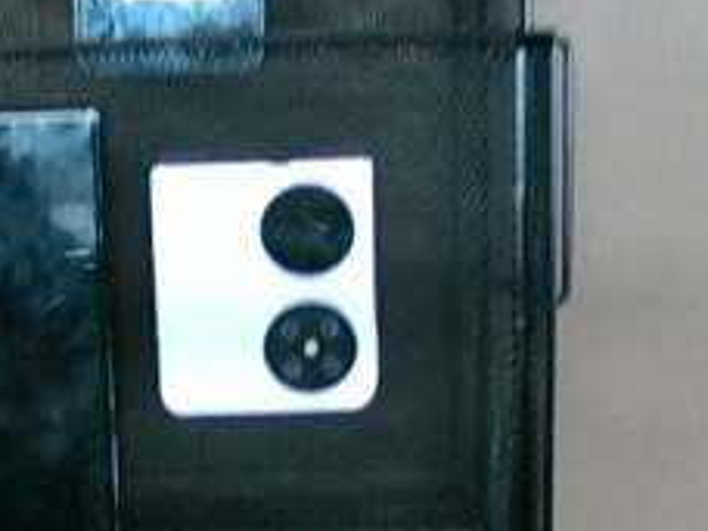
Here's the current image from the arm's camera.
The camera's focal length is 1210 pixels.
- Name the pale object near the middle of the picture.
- A folded flip phone
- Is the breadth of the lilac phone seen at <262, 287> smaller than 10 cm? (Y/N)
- Y
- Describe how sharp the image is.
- Blurry and grainy
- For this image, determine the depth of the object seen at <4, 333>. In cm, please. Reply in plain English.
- Looks like 42.3 cm.
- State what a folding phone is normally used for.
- It is used for making calls, sending messages and taking photos.
